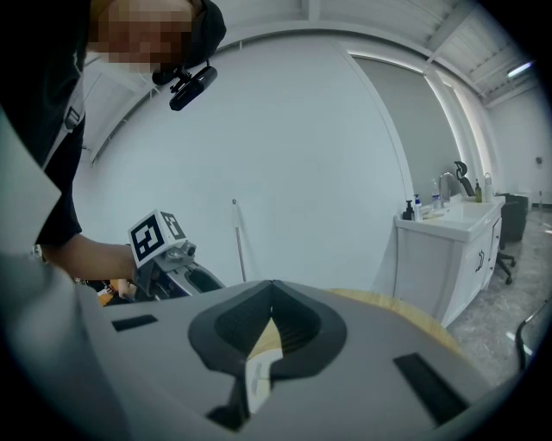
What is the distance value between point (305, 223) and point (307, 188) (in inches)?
8.03

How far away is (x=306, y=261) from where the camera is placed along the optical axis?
0.759 m

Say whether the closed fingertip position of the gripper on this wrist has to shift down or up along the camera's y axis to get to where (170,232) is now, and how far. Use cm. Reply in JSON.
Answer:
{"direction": "up", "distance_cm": 3.0}

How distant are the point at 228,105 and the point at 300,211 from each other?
0.913m

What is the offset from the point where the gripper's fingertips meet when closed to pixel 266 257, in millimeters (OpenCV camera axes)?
(-50, 199, 681)

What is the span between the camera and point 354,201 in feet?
2.298

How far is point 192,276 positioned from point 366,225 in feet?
2.820

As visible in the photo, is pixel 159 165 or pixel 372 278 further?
pixel 159 165

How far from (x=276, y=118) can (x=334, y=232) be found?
79.6cm

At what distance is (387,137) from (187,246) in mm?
1160

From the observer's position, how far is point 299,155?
72.0cm

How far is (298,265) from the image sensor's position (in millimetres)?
767

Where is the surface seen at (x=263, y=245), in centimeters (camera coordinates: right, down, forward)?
(-7.2, 18.0, 78.5)

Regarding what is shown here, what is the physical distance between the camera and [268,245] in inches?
30.75

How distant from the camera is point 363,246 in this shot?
71.0cm

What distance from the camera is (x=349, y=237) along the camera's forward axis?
71.8cm

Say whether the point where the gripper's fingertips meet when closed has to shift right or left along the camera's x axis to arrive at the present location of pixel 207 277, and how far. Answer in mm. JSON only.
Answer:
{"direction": "left", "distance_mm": 120}

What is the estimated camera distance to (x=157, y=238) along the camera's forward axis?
0.137 meters

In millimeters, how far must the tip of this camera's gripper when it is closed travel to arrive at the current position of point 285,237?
666

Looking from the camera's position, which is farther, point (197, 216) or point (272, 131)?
point (197, 216)

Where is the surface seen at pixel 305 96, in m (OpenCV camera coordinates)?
(0.203, -0.797, 0.679)

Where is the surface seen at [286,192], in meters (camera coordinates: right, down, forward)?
(0.066, -0.139, 0.746)

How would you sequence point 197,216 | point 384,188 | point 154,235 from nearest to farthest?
point 154,235
point 384,188
point 197,216

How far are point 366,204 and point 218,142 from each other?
102.2 cm

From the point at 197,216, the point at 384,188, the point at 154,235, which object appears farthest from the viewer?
the point at 197,216

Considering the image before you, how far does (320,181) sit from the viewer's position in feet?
2.353

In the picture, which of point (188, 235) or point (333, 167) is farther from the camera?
point (188, 235)
